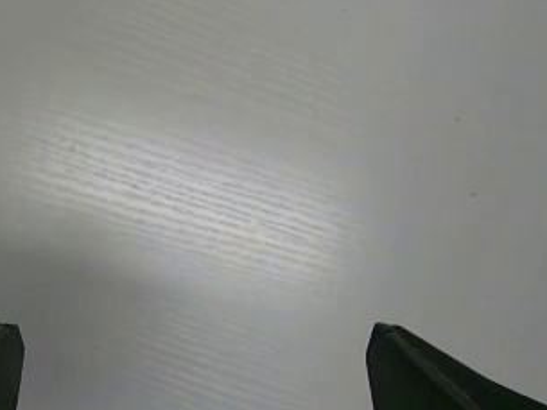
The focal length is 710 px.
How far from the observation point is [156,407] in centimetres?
34.2

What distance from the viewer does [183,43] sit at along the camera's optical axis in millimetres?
347

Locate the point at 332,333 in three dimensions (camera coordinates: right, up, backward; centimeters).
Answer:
(3.0, -6.7, -36.7)

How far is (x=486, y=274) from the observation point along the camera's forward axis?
0.390 metres

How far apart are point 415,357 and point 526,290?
30.1 cm

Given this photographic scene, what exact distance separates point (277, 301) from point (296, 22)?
14.2 cm

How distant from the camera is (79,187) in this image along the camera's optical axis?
1.094ft

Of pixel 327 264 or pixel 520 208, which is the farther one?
pixel 520 208

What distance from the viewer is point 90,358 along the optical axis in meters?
0.334

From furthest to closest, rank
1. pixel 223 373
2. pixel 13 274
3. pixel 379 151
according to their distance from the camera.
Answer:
1. pixel 379 151
2. pixel 223 373
3. pixel 13 274

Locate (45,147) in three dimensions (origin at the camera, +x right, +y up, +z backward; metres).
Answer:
(-0.109, 0.027, -0.329)

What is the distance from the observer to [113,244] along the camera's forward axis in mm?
337

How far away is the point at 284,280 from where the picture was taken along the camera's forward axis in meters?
0.360

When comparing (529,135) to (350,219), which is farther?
(529,135)

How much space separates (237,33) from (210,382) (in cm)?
17.5

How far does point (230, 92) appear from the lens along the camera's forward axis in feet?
1.159

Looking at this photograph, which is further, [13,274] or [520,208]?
[520,208]

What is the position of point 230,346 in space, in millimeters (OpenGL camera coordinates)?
(-22, -71, -352)

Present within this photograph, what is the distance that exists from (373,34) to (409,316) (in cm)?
14.8

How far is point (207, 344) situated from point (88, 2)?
0.177 m

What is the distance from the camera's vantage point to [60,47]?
33.1cm

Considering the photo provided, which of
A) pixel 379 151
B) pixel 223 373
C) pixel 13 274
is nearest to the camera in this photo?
pixel 13 274

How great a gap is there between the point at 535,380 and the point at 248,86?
8.86 inches
